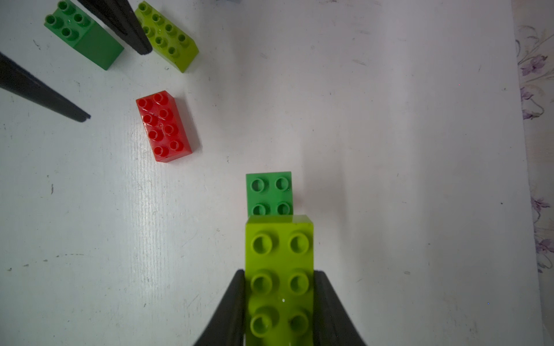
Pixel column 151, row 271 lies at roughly 217 mm from the camera.
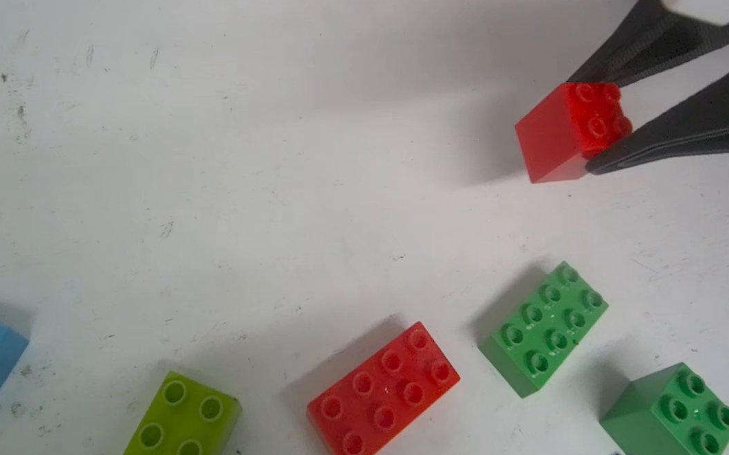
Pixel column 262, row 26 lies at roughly 326 mm from the camera.
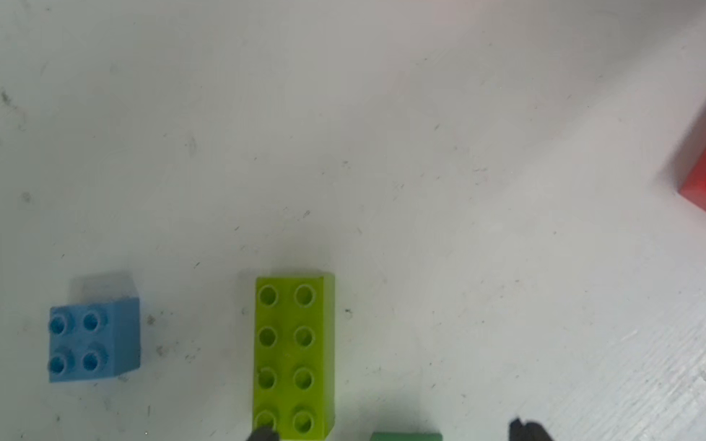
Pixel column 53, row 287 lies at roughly 264 mm from the camera.
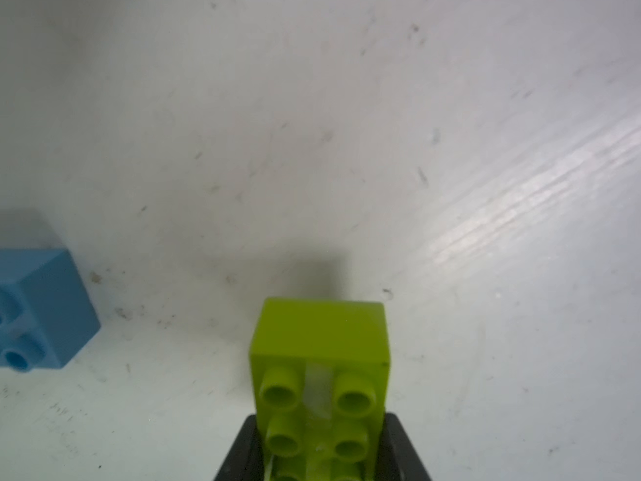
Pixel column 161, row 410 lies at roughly 139 mm from the camera.
